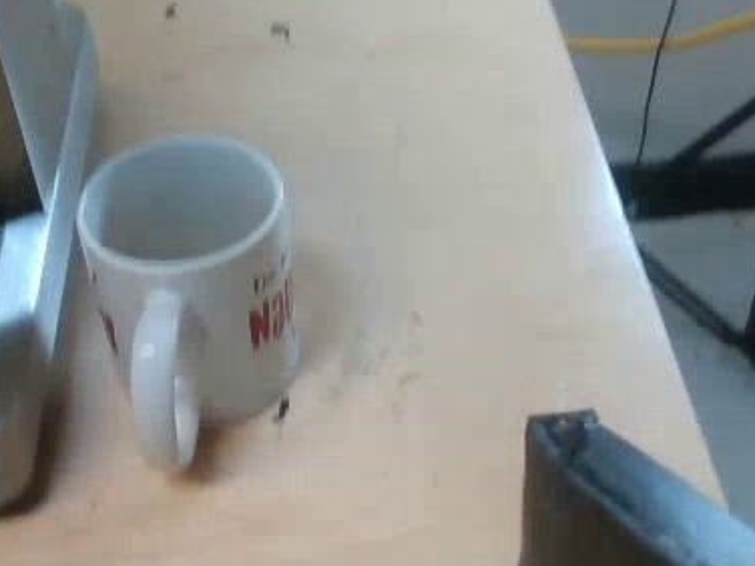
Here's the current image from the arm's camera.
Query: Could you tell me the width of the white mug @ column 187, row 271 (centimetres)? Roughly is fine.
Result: 8 centimetres
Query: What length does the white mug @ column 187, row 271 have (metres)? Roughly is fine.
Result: 0.12 metres
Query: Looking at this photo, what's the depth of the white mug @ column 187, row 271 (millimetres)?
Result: 451 millimetres
